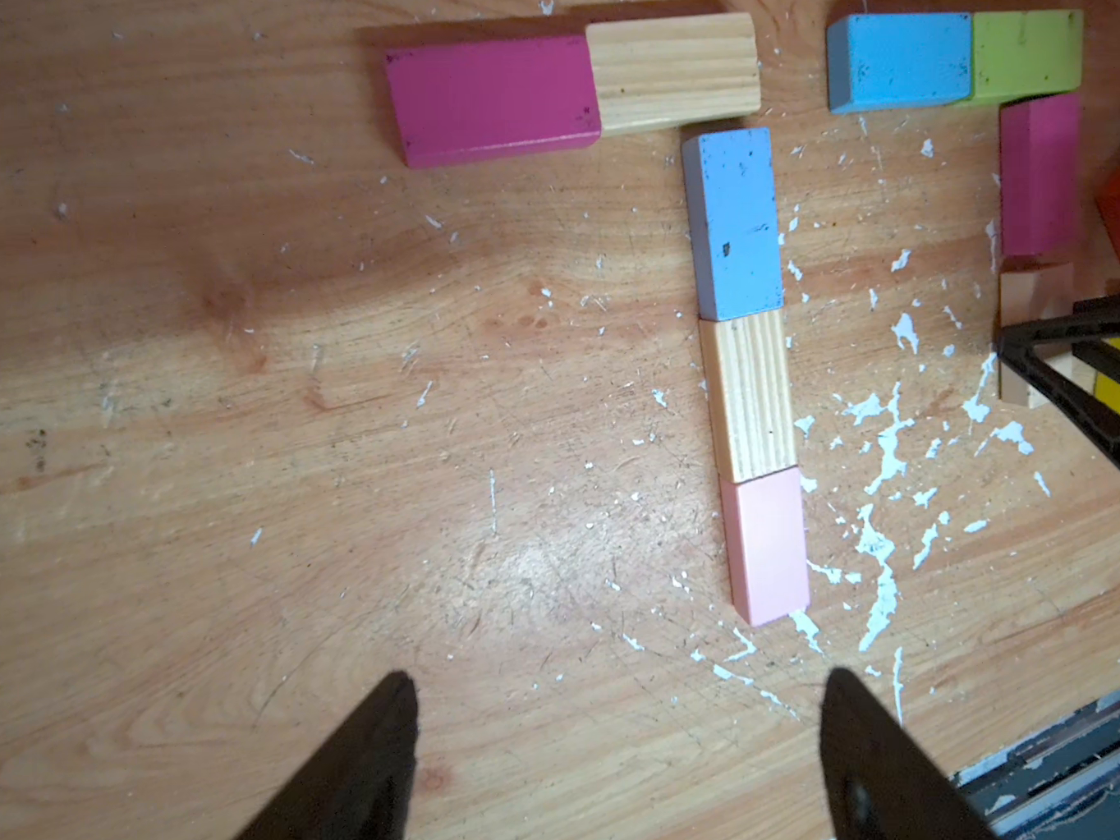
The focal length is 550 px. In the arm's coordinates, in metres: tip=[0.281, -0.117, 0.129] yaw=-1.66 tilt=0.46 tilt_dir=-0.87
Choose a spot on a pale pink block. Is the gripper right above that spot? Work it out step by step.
Pale pink block: at (766, 540)
Going straight down, the gripper lands at: (515, 489)
Error right in the image ≈ 0.098 m
Error up in the image ≈ -0.026 m
Image right, in the arm's axes = (cos(yaw), sin(yaw)) = (cos(-1.66), sin(-1.66)) = (-0.089, -0.996)
Image up, in the arm's axes = (-sin(yaw), cos(yaw)) = (0.996, -0.089)
Move = error right × image right + error up × image up = 0.098 × (-0.089, -0.996) + (-0.026) × (0.996, -0.089) = (-0.035, -0.095) m
New position = tip + move = (0.281, -0.117) + (-0.035, -0.095) = (0.246, -0.212) m
Length of the move = √((-0.035)² + (-0.095)²) = 0.101 m
Lined up (within 0.02 m)? 0.101 ≥ 0.02, so no
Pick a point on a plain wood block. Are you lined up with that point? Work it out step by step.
Plain wood block: at (672, 68)
Going straight down, the gripper lands at: (515, 489)
Error right in the image ≈ 0.052 m
Error up in the image ≈ 0.133 m
Image right, in the arm's axes = (cos(yaw), sin(yaw)) = (cos(-1.66), sin(-1.66)) = (-0.089, -0.996)
Image up, in the arm's axes = (-sin(yaw), cos(yaw)) = (0.996, -0.089)
Move = error right × image right + error up × image up = 0.052 × (-0.089, -0.996) + 0.133 × (0.996, -0.089) = (0.128, -0.064) m
New position = tip + move = (0.281, -0.117) + (0.128, -0.064) = (0.409, -0.181) m
Length of the move = √(0.128² + (-0.064)²) = 0.143 m
Lined up (within 0.02 m)? 0.143 ≥ 0.02, so no
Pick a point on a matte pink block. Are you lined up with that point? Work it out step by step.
Matte pink block: at (498, 99)
Going straight down, the gripper lands at: (515, 489)
Error right in the image ≈ -0.005 m
Error up in the image ≈ 0.119 m
Image right, in the arm's axes = (cos(yaw), sin(yaw)) = (cos(-1.66), sin(-1.66)) = (-0.089, -0.996)
Image up, in the arm's axes = (-sin(yaw), cos(yaw)) = (0.996, -0.089)
Move = error right × image right + error up × image up = -0.005 × (-0.089, -0.996) + 0.119 × (0.996, -0.089) = (0.119, -0.006) m
New position = tip + move = (0.281, -0.117) + (0.119, -0.006) = (0.400, -0.123) m
Length of the move = √(0.119² + (-0.006)²) = 0.119 m
Lined up (within 0.02 m)? 0.119 ≥ 0.02, so no
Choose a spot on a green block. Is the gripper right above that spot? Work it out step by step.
Green block: at (1023, 44)
Going straight down, the gripper lands at: (515, 489)
Error right in the image ≈ 0.207 m
Error up in the image ≈ 0.159 m
Image right, in the arm's axes = (cos(yaw), sin(yaw)) = (cos(-1.66), sin(-1.66)) = (-0.089, -0.996)
Image up, in the arm's axes = (-sin(yaw), cos(yaw)) = (0.996, -0.089)
Move = error right × image right + error up × image up = 0.207 × (-0.089, -0.996) + 0.159 × (0.996, -0.089) = (0.140, -0.220) m
New position = tip + move = (0.281, -0.117) + (0.140, -0.220) = (0.421, -0.337) m
Length of the move = √(0.140² + (-0.220)²) = 0.261 m
Lined up (within 0.02 m)? 0.261 ≥ 0.02, so no
